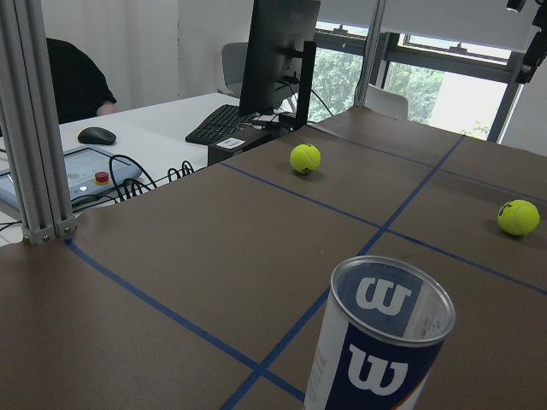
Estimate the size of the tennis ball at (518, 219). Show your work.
Actual span ≈ 6.8 cm
Edges: (518, 200), (518, 235)
Apparent span = 235 - 200 = 35 px
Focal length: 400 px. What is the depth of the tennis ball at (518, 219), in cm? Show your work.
Distance = focal length × actual span / apparent span = 400 × 6.8 / 35 = 77.7 cm
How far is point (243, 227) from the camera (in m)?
0.68
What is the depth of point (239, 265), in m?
0.59
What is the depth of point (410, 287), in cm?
27.3
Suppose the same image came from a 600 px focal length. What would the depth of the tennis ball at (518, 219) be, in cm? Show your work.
Distance = focal length × actual span / apparent span = 600 × 6.8 / 35 = 116.6 cm
